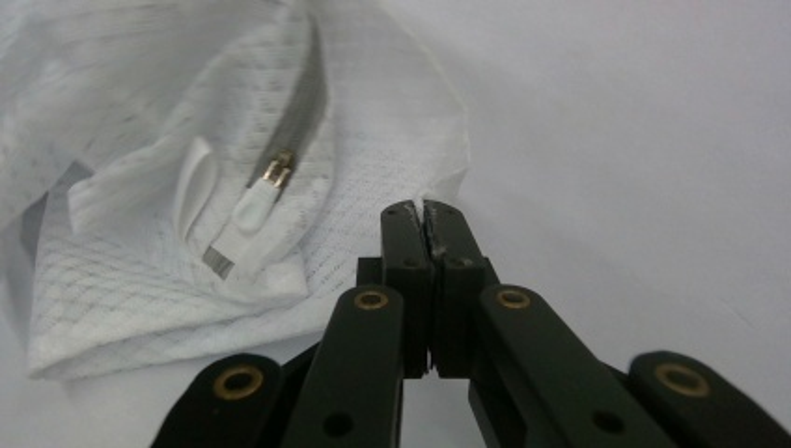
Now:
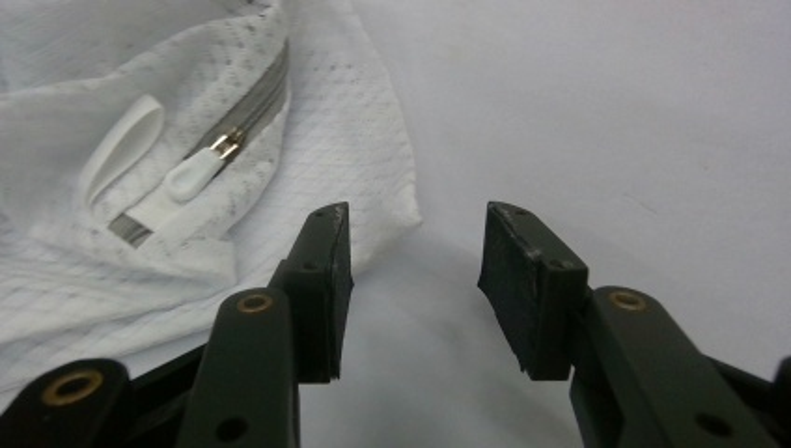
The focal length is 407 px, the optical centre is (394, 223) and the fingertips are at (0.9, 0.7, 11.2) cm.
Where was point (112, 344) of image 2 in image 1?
[215, 343]
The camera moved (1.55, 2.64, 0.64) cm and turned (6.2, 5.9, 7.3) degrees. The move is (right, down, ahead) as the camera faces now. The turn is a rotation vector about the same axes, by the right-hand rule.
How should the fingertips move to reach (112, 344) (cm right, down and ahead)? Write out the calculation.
In image 1: (215, 343)
Lens distortion: small
With the camera's turn undone = (215, 343) rotated by (-6.2, -5.9, -7.3) degrees = (175, 428)
Parallax in y = 428 - 344 = 84 px
Pixels from centre = 428 - 223 = 205 px
Depth = (focal length * move down - pixels from centre * move ahead) / parallax = (407 * 2.64 - 205 * 0.64) / 84 = (1074.48 - 131.2) / 84 = 943.28 / 84 = 11.2 cm
Right of the camera = (x - centre x) * depth / focal length = (112 - 394) * 11.2 / 407 = -7.8 cm
Down from the camera = (y - centre y) * depth / focal length = (344 - 223) * 11.2 / 407 = 3.3 cm
From the fingertips = (right, down, depth) - fingertips = (-7.8, 3.3, 11.2) - (0.9, 0.7, 11.2) = (-8.7, 2.6, 0.0) cm
Between the fingers? no
